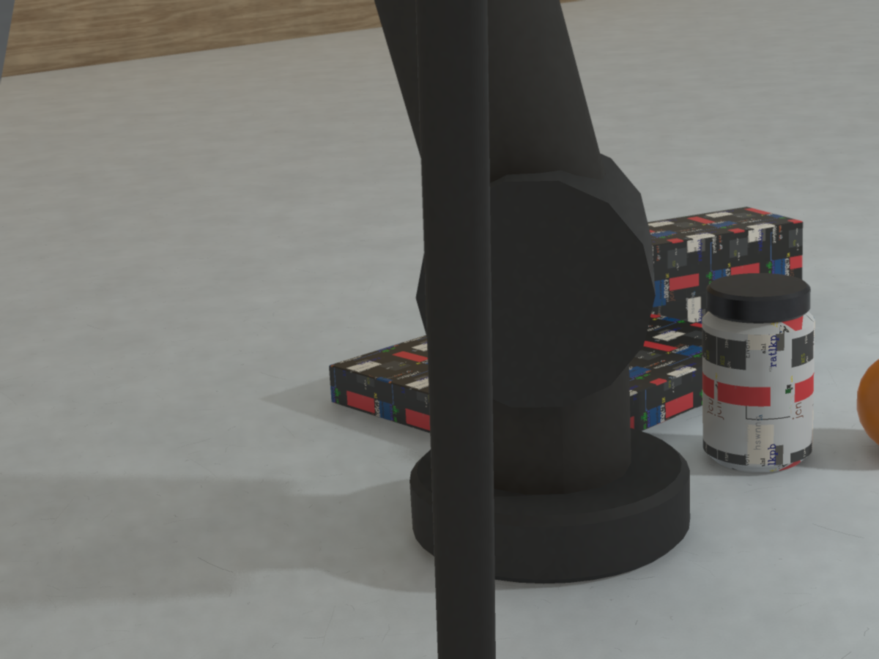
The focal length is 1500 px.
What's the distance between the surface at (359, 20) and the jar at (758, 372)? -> Approximately 128.4 in.
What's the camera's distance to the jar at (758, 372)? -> Somewhere near 32.2 in.
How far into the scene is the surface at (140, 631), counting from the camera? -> Roughly 27.3 in from the viewpoint.
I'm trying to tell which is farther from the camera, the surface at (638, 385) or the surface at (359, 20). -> My answer is the surface at (359, 20).
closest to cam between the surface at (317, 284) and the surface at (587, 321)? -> The nearer one is the surface at (587, 321).
